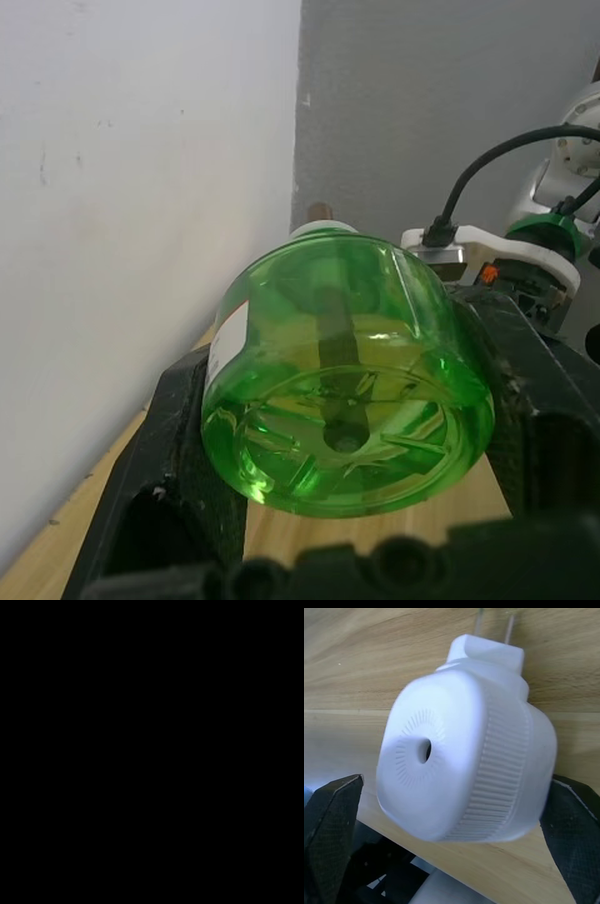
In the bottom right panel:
Q: will need to grip the heater at (474, 762), how wide is it
Answer in centimetres. Say it as you would aloud.
A: seven centimetres
Q: What's the z-distance of the heater at (474, 762) from the camera in centimetres? Say it as you would aloud.
A: seven centimetres
